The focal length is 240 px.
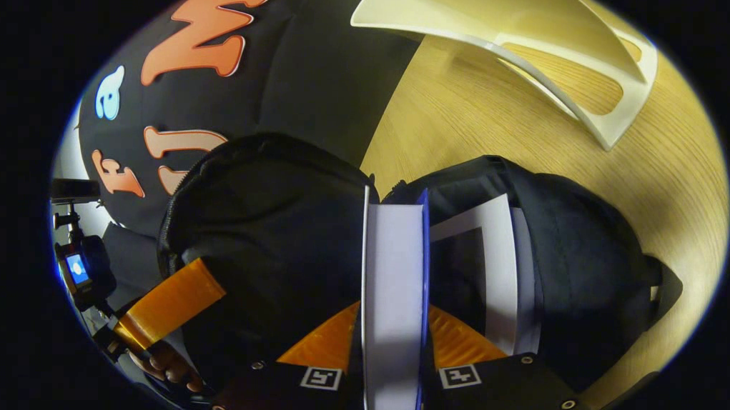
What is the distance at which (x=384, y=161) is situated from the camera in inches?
20.88

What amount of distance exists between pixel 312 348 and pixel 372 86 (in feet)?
1.940

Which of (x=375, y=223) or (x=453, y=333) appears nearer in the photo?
(x=453, y=333)

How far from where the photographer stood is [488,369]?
0.177 ft

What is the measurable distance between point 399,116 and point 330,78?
7.68 inches

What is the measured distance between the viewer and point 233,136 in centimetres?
50.8

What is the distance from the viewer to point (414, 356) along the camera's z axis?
0.323ft

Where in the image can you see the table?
[641, 190]

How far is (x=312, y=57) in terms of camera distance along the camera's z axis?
1.304 feet

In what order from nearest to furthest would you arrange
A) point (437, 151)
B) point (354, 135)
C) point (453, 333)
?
point (453, 333) → point (437, 151) → point (354, 135)

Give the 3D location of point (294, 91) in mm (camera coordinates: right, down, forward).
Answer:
(-172, -303, 463)

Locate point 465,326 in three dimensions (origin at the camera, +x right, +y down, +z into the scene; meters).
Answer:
(0.055, 0.077, 0.103)

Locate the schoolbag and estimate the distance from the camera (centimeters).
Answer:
[569,254], 9.9 centimeters

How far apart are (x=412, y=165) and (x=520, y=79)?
0.253 meters

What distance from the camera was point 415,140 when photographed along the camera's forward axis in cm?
39.1

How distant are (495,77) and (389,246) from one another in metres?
0.251

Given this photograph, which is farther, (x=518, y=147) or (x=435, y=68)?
(x=435, y=68)

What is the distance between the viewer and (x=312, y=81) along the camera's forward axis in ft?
1.490

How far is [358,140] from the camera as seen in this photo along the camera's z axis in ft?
2.118
